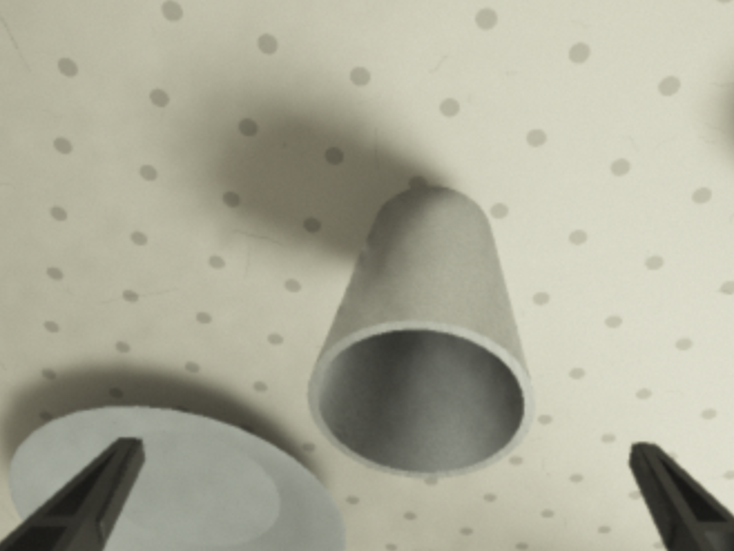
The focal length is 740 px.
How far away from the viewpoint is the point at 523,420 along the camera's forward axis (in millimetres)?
213

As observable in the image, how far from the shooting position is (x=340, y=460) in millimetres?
370

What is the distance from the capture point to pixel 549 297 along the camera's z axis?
0.964 ft

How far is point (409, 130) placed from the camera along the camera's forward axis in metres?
0.256

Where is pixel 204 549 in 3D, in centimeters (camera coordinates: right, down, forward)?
(-9.2, 15.5, 42.2)

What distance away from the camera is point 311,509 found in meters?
0.374

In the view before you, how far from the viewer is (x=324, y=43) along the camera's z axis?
241 millimetres

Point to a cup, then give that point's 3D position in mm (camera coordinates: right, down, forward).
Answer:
[425,375], at (20, 35, 260)

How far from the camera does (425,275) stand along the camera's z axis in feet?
0.703

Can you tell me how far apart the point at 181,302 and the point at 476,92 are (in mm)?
154

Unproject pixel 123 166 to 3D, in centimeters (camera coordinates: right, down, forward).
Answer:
(-9.1, -4.1, 27.8)

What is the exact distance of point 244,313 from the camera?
1.039ft

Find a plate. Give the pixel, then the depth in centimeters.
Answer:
[195,509], 40.1 centimeters
